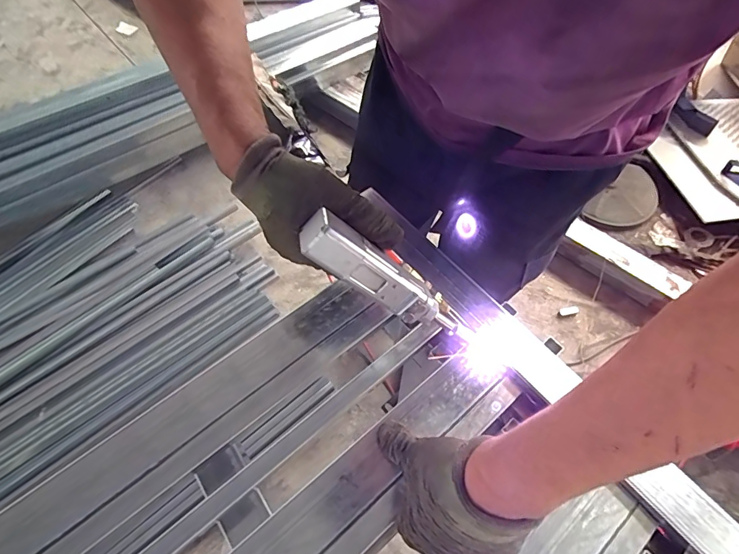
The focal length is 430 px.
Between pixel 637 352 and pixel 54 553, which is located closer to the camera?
pixel 637 352

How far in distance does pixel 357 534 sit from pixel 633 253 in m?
1.393

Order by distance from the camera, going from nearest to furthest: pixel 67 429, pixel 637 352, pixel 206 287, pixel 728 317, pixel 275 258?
1. pixel 728 317
2. pixel 637 352
3. pixel 67 429
4. pixel 206 287
5. pixel 275 258

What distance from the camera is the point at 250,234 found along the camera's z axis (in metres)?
1.460

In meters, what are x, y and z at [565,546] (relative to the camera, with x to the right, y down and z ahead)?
(0.182, 0.251, 0.390)

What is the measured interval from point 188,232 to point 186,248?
7.3 centimetres

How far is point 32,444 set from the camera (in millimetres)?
1097

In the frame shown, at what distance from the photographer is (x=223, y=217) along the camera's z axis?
1.511m

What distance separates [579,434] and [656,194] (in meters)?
1.768

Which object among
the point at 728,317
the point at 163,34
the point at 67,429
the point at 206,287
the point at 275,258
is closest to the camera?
the point at 728,317

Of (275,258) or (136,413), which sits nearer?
(136,413)

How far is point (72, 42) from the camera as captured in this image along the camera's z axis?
202.8 cm

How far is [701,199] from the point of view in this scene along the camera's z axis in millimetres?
1597

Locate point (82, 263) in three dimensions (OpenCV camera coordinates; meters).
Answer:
(-0.920, -0.042, 1.404)

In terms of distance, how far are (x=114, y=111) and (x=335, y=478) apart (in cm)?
149.0

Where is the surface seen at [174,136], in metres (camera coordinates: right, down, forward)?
(-0.697, -0.503, 1.557)

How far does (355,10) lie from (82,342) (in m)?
1.644

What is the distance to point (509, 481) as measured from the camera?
0.292 metres

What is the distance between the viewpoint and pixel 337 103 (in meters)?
1.840

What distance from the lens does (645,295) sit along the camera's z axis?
1.431 metres

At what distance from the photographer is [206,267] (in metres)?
1.369

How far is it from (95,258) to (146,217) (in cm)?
21.9

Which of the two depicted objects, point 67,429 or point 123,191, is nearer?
point 67,429
